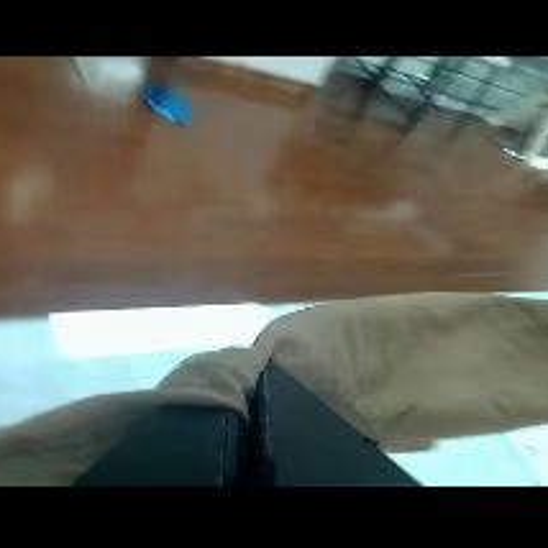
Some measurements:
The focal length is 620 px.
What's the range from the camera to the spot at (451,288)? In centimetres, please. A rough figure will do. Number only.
129
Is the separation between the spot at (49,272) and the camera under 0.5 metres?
no
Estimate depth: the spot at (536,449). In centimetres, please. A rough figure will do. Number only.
103
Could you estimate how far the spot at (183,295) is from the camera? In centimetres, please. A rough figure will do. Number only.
87
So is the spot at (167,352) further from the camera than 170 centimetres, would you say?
no
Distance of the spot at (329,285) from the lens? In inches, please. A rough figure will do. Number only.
43
